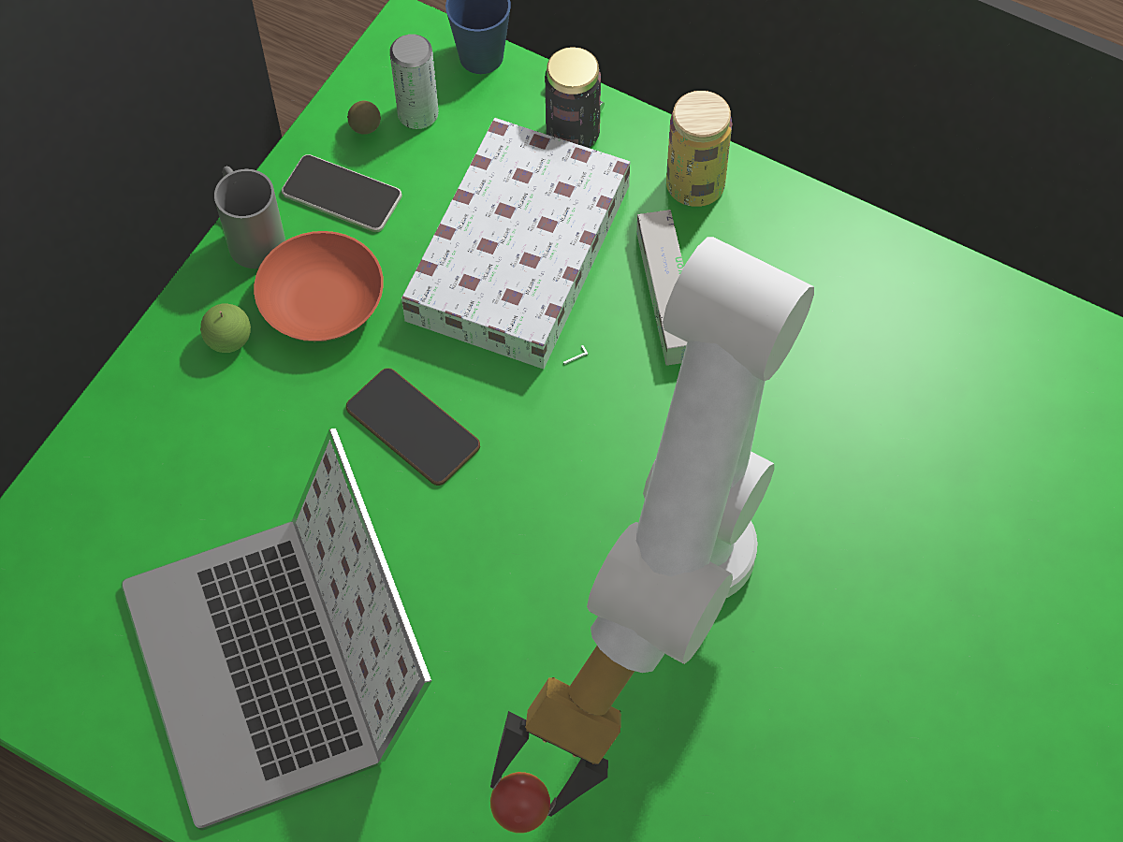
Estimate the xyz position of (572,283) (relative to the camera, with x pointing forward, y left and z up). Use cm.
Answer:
(238.5, -1.3, 16.6)

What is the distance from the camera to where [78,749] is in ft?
7.117

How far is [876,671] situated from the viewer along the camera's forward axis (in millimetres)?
2206

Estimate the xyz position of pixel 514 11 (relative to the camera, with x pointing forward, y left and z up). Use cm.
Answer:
(298.1, 7.1, 61.6)

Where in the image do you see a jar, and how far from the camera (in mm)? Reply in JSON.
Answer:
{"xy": [573, 96], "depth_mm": 2440}

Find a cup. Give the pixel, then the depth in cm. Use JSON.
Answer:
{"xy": [479, 32], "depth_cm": 251.1}

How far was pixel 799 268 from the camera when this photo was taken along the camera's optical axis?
2458 mm

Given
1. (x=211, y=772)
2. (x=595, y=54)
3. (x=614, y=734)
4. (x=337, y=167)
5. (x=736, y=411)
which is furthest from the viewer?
(x=595, y=54)

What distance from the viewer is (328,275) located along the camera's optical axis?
2453mm

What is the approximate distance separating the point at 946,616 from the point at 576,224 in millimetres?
651

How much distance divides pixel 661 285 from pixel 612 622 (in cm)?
62.2

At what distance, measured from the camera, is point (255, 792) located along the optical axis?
2132 millimetres

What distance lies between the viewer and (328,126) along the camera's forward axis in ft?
8.419

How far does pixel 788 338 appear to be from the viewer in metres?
1.823

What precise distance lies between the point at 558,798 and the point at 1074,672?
0.615 meters

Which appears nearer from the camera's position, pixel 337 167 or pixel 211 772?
pixel 211 772

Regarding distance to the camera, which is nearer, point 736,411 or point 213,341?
point 736,411

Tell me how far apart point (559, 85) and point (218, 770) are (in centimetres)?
91.7

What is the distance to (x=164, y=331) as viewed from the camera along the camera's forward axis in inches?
95.33
